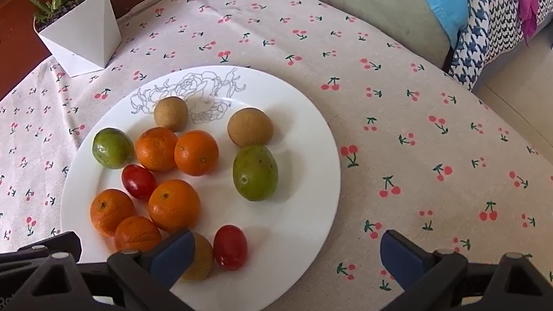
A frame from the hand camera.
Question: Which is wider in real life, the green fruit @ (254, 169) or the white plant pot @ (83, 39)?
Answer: The white plant pot.

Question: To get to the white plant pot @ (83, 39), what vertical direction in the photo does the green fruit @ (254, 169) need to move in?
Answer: Up.

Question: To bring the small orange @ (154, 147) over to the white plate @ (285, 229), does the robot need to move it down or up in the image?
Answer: Down.

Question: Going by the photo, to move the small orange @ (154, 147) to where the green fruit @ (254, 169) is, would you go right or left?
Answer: Right.

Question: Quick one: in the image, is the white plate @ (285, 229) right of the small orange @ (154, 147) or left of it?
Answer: Right.

